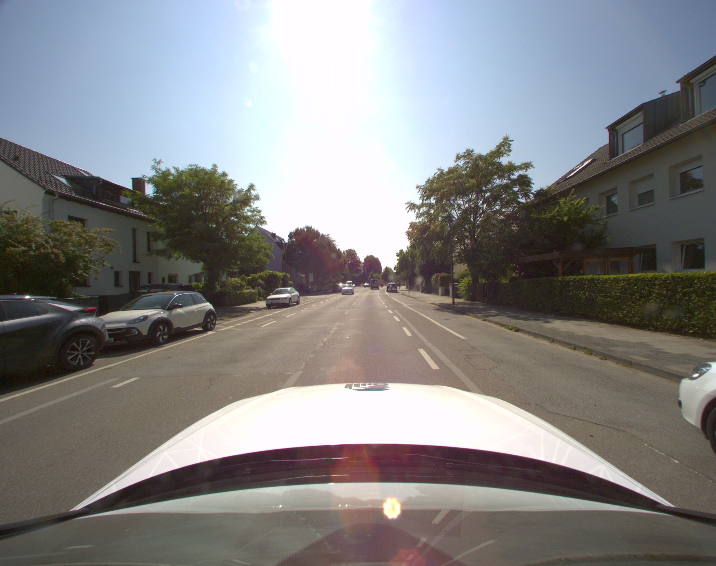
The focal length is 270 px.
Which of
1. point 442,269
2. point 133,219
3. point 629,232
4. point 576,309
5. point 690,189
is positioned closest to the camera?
point 576,309

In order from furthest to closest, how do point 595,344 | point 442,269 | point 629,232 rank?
point 442,269, point 629,232, point 595,344

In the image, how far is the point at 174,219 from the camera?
17003 mm

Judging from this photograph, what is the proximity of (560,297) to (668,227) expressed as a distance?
5.56 meters

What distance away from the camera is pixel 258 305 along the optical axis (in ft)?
65.9

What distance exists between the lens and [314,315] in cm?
1274

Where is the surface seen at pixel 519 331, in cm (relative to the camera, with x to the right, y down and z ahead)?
(484, 153, 829)

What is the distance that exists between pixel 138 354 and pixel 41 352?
1.43 meters

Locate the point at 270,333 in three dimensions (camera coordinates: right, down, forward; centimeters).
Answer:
(-279, 156, 811)

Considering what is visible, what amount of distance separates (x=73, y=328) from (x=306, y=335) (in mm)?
4836

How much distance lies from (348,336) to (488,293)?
40.7ft

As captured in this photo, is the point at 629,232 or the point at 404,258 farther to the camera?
the point at 404,258

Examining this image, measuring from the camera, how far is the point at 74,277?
10.5 meters

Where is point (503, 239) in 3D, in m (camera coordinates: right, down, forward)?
(7.71, -2.27, 14.66)

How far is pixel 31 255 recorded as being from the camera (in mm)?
8859

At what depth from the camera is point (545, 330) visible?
7674 mm

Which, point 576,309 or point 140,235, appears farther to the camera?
point 140,235

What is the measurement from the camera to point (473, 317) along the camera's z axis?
11871 mm

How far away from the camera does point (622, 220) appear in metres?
12.9

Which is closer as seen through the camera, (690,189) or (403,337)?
(403,337)

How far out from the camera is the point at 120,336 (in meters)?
6.81

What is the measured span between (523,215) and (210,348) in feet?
58.1

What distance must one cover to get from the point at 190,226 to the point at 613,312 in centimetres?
2253
